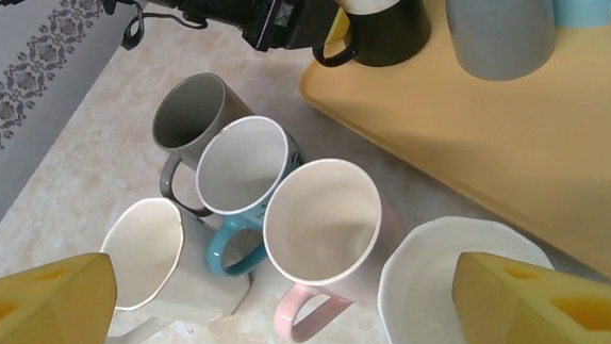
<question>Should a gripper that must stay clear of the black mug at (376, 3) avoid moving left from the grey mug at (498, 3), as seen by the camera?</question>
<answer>yes</answer>
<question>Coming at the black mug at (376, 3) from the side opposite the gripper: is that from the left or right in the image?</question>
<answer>right</answer>
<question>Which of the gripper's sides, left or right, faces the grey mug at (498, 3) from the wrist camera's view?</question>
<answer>right</answer>
